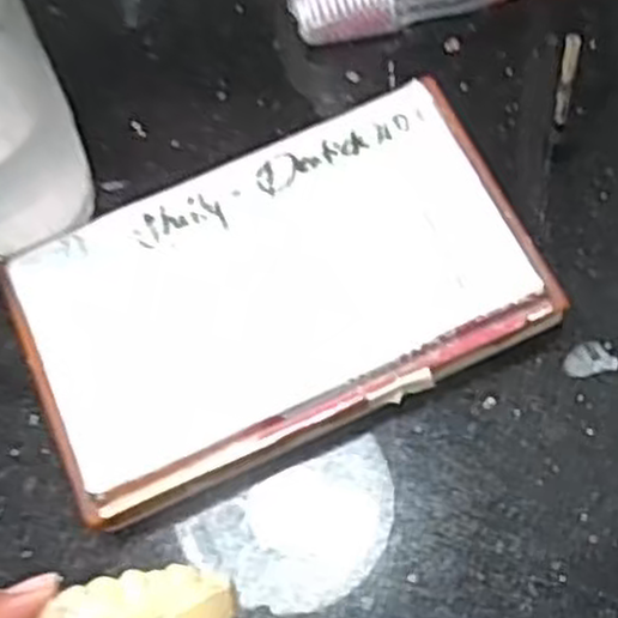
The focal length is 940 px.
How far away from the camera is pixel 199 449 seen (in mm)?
271

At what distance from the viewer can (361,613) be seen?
26.1 cm

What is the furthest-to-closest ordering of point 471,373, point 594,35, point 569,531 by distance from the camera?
point 594,35, point 471,373, point 569,531

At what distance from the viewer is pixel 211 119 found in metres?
0.346

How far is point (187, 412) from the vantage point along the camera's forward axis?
10.87 inches

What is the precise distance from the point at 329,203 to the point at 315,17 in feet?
0.281

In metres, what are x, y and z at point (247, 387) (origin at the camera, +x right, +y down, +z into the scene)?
(-0.018, 0.023, 0.278)

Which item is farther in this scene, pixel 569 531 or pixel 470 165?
pixel 470 165

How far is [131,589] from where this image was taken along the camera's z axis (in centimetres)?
22.1

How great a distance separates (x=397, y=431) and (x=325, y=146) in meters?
0.094

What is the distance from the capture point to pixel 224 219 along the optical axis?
30.2cm

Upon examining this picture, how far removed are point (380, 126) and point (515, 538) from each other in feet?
0.450

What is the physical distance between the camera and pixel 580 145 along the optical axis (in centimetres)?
31.8

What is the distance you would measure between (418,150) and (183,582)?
0.153m

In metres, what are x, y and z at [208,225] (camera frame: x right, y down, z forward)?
(-0.031, -0.026, 0.302)

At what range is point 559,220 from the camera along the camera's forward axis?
1.001 feet

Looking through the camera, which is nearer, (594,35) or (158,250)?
(158,250)

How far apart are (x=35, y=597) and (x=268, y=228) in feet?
0.437

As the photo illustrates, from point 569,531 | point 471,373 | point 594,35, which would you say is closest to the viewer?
point 569,531

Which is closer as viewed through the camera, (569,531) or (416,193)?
(569,531)

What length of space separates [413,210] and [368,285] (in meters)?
0.029

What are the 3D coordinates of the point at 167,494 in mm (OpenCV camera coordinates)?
(-41, 53, 272)

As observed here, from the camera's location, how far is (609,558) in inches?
10.09
